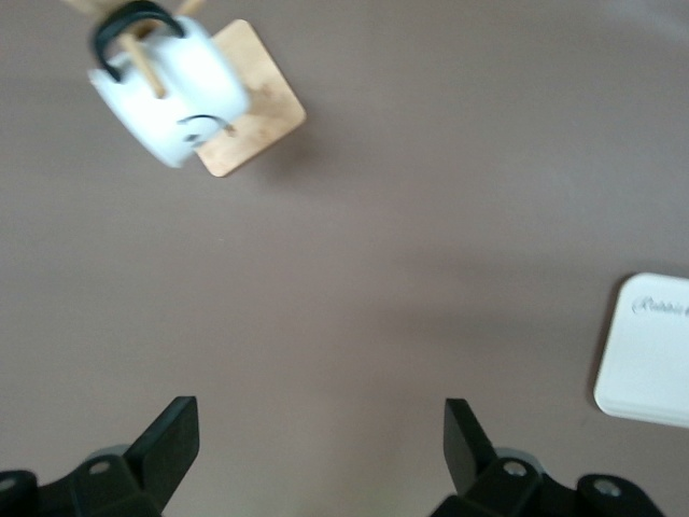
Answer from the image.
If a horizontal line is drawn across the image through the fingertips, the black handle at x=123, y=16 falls above it.
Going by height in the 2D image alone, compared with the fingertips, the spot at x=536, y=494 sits lower.
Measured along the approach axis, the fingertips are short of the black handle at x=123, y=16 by 0.136m.
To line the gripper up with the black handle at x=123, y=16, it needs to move 0.142m to the left.
